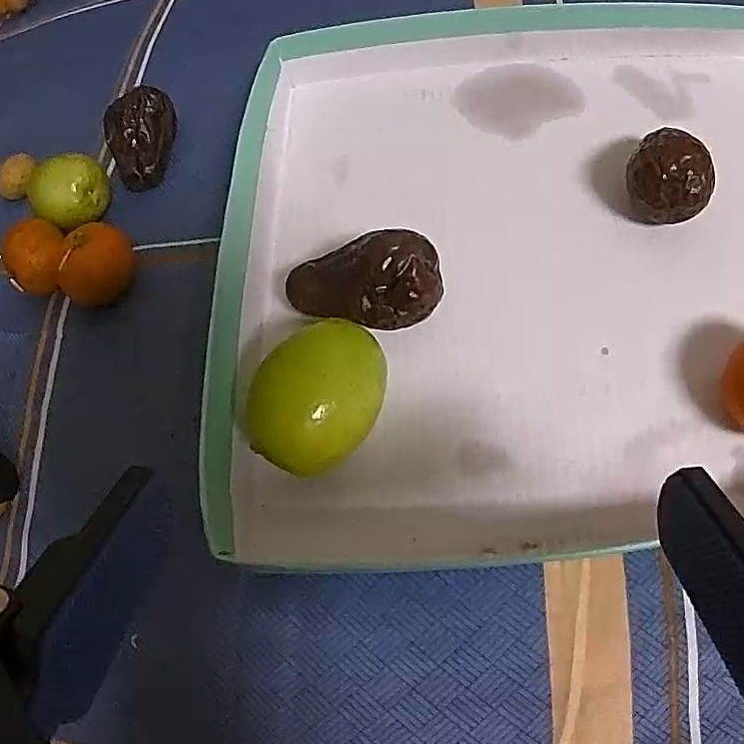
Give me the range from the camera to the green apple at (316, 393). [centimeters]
17.3
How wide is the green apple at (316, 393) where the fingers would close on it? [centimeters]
3.8
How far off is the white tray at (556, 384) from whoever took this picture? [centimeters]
20.0
